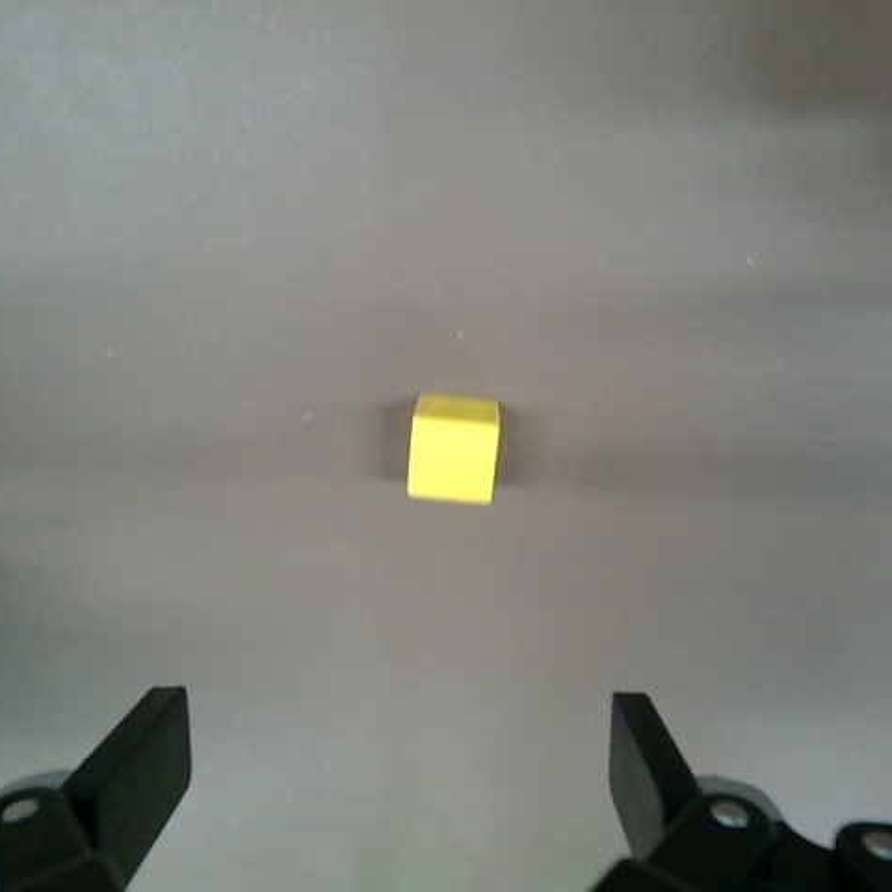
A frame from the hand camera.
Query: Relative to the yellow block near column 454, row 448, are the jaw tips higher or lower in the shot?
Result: lower
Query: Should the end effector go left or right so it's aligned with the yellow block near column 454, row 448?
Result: right
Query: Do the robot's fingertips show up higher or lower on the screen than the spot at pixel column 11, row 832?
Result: higher
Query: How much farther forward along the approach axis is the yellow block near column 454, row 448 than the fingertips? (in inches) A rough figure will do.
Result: 10
